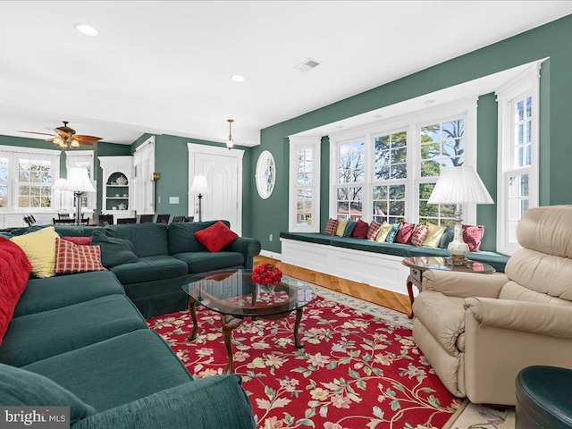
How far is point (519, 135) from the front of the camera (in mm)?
3211

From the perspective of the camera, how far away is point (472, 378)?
1574 mm

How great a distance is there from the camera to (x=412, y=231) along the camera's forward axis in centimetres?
400

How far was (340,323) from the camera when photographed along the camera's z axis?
2.78 meters

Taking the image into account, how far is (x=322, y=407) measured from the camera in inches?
64.2

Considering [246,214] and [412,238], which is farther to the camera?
[246,214]

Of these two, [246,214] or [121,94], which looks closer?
[121,94]

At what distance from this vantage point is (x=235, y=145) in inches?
263

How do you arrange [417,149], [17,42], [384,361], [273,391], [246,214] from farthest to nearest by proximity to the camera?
[246,214] → [417,149] → [17,42] → [384,361] → [273,391]

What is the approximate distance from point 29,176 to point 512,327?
9.56 metres

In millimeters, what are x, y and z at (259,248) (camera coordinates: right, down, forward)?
(-345, 438, 3898)

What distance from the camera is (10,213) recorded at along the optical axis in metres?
6.96

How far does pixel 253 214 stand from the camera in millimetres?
6855

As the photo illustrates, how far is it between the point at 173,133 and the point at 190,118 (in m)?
0.43

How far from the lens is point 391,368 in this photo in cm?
202

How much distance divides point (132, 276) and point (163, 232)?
97 centimetres

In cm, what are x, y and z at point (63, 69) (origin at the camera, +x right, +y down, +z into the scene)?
(-275, -179, 368)

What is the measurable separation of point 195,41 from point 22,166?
6.89m

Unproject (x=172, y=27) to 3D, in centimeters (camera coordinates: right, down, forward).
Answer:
(-107, -175, 279)

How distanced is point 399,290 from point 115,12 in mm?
4105

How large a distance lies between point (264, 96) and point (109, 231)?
9.48 ft

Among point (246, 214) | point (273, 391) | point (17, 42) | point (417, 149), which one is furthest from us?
point (246, 214)

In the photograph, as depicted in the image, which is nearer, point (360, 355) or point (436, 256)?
point (360, 355)
